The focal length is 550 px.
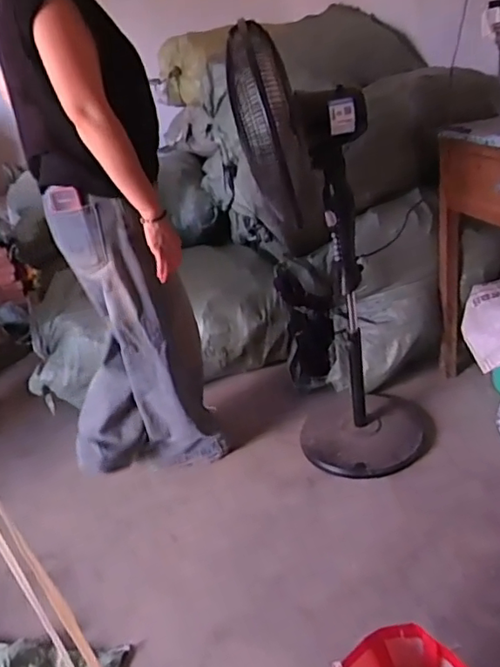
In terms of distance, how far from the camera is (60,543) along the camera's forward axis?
4.914 ft

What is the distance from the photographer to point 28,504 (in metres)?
1.75

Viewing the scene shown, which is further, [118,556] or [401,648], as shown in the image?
[118,556]

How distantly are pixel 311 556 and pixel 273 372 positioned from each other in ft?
2.95

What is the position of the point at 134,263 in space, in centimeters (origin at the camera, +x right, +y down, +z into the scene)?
(-26.0, -16.1, 127.3)

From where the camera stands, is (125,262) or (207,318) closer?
(125,262)

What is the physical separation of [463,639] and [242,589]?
49.4cm

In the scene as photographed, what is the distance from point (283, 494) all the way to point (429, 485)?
1.304 feet

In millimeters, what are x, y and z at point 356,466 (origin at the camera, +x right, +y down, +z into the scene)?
(304, 373, 1542)

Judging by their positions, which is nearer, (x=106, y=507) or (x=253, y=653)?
(x=253, y=653)

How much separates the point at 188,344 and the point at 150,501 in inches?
20.02

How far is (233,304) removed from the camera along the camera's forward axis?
206.4 cm

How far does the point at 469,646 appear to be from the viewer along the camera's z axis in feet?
3.32

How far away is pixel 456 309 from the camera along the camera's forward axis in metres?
1.84

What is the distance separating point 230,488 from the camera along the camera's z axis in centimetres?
165.8

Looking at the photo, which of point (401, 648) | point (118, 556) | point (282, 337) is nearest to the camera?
point (401, 648)

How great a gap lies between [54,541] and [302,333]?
3.506 feet

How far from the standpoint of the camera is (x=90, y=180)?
1.19 meters

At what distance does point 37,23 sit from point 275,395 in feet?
4.45

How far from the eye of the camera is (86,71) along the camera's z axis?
3.562 feet

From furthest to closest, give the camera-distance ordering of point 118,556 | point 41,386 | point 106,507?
point 41,386
point 106,507
point 118,556

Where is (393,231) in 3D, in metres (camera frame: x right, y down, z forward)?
(0.473, -0.336, 1.773)

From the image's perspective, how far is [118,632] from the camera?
123.8 centimetres
